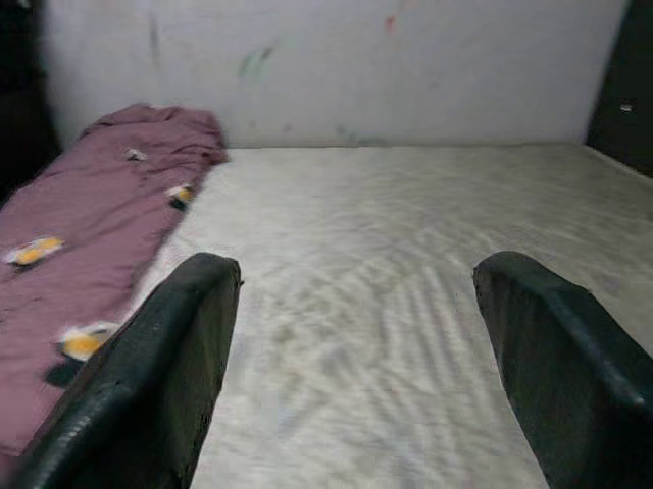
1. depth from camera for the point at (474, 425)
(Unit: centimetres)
~49.3 cm
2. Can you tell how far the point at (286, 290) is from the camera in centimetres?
~72.1 cm
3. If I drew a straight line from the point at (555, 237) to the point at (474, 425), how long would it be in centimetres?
~53.7 cm
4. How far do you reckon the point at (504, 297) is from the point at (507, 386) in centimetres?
~1.9 cm
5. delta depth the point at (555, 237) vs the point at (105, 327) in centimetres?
~23.9 cm
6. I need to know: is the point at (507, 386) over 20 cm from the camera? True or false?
False
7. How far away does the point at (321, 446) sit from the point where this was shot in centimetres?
~47.4 cm
